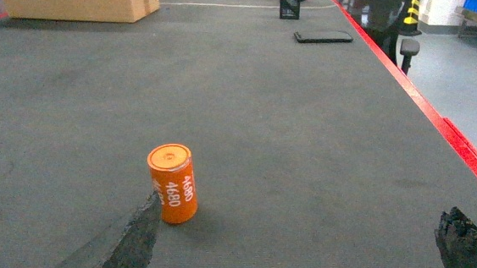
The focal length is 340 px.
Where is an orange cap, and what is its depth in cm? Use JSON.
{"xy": [173, 183], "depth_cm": 35.1}
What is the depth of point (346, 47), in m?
0.983
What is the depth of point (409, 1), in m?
1.770
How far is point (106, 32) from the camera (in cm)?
106.9
